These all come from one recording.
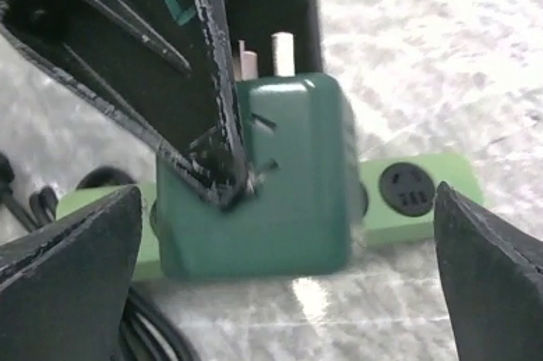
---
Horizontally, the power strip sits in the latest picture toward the right.
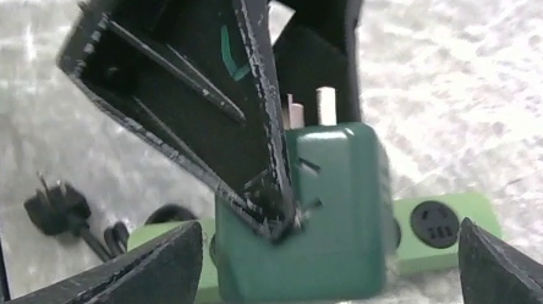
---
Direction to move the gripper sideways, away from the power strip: left.
